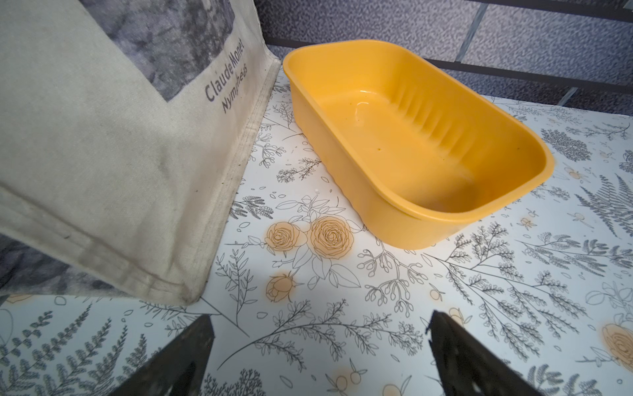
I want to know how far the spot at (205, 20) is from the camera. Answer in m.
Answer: around 0.178 meters
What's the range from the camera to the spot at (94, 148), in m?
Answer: around 0.108 meters
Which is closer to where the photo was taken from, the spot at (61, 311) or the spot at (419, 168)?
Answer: the spot at (61, 311)
